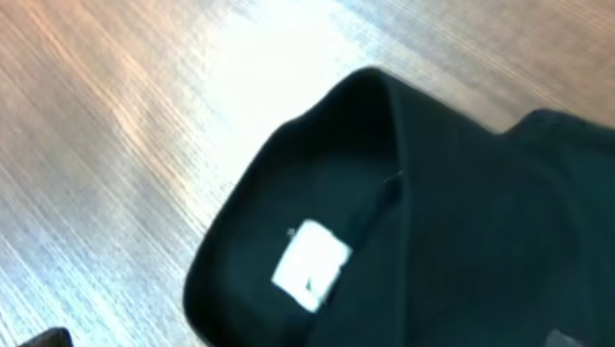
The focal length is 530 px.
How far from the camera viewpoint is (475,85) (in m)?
0.250

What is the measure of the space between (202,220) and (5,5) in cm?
21.6

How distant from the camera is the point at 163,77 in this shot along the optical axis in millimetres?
306

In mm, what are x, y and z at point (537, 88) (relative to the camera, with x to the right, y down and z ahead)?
(107, -39, 242)

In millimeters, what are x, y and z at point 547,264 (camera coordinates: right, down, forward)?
(100, 38, 218)

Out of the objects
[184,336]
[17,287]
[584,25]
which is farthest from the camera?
[17,287]

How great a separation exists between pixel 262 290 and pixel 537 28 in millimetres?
181

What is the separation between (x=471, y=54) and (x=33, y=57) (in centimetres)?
26.9

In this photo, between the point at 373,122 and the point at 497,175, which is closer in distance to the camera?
the point at 497,175

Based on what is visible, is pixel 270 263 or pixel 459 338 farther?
pixel 270 263

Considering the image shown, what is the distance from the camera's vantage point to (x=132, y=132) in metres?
0.304

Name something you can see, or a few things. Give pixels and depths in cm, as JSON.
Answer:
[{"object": "brighter sheen", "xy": [275, 18], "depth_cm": 29.1}, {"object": "collar", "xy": [348, 139], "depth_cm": 25.2}]

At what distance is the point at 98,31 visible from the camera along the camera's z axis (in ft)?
1.072

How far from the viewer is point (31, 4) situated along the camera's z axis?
34.9cm

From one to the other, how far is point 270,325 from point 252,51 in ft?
0.475

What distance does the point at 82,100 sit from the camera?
32.0 centimetres

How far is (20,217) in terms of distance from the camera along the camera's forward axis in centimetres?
31.7

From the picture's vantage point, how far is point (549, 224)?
220mm
